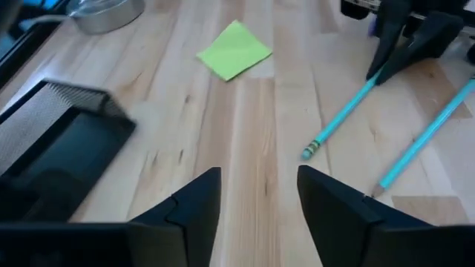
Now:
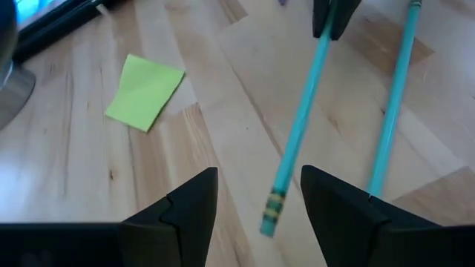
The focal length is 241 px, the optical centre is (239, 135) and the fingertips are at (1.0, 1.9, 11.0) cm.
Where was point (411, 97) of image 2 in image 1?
[438, 139]
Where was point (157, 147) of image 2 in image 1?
[231, 96]
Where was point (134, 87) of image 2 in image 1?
[227, 46]
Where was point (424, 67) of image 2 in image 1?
[458, 123]
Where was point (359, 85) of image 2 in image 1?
[404, 116]
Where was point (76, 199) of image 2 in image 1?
[153, 106]
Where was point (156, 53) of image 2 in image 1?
[253, 29]
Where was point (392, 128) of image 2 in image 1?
[414, 153]
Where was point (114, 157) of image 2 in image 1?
[194, 87]
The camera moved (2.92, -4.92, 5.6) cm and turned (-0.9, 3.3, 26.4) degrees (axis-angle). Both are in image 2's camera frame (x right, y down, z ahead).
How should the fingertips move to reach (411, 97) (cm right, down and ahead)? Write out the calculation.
Same point in image 1: (438, 139)
Lens distortion: small
Corrected for the turn = (438, 139) rotated by (0.9, -3.3, -26.4) degrees = (398, 53)
Disparity in y = 53 - 97 = -44 px
Pixels from centre = 53 - 135 = -82 px
Depth = (focal length · move down - pixels from centre · move ahead) / disparity = (241 · (-4.92) - (-82) · 5.6) / (-44) = (-1185.72 - (-459.2)) / (-44) = -726.52 / (-44) = 16.5 cm
Right of the camera ≈ 11.9 cm
Down from the camera ≈ -2.7 cm
From the fingertips = (right, down, depth) - fingertips = (11.9, -2.7, 16.5) - (1.0, 1.9, 11.0) = (10.9, -4.6, 5.5) cm
Between the fingers? no
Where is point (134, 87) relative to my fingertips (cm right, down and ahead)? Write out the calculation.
Same point in image 1: (227, 46)
Lens distortion: small
Corrected for the turn = (227, 46) rotated by (0.9, -3.3, -26.4) degrees = (174, 59)
Disparity in x = 174 - 134 = 40 px
Pixels from centre = 174 - 239 = -65 px
Depth = (focal length · move right - pixels from centre · move ahead) / disparity = (241 · 2.92 - (-65) · 5.6) / 40 = (703.72 - (-364)) / 40 = 1067.72 / 40 = 26.7 cm
Right of the camera = (x - centre x) · depth / focal length = (134 - 239) · 26.7 / 241 = -11.6 cm
Down from the camera = (y - centre y) · depth / focal length = (87 - 135) · 26.7 / 241 = -5.3 cm
From the fingertips = (right, down, depth) - fingertips = (-11.6, -5.3, 26.7) - (1.0, 1.9, 11.0) = (-12.6, -7.2, 15.7) cm
Between the fingers? no
